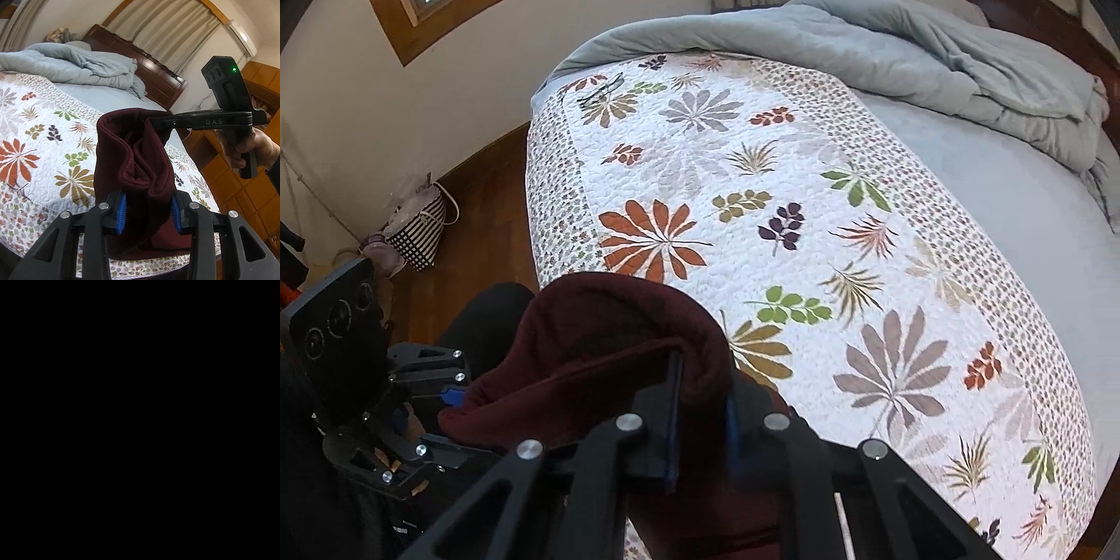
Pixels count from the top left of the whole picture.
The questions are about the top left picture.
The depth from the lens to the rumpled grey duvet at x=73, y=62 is 0.9 meters.
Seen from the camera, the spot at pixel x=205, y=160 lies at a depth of 2.1 meters.
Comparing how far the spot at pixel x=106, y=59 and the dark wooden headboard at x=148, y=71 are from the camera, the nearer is the spot at pixel x=106, y=59.
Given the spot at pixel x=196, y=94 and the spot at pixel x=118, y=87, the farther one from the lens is the spot at pixel x=196, y=94.
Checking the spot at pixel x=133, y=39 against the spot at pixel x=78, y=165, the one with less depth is the spot at pixel x=78, y=165.
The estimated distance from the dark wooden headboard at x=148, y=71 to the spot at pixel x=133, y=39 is 0.6 meters.
